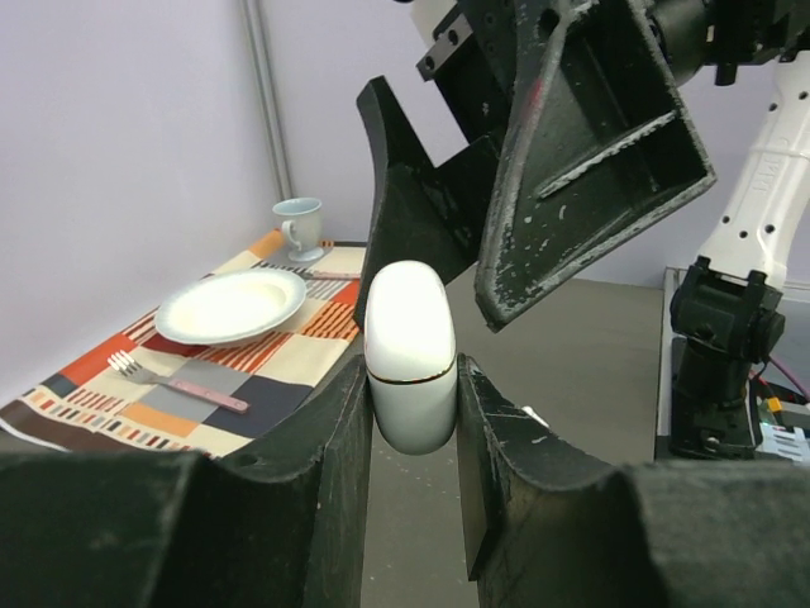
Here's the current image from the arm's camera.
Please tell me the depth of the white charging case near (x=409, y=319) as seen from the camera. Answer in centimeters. Its depth is about 12.2cm.
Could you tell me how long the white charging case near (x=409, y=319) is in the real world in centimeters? About 5.2cm.
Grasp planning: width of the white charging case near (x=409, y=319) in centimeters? It's about 2.2cm across.
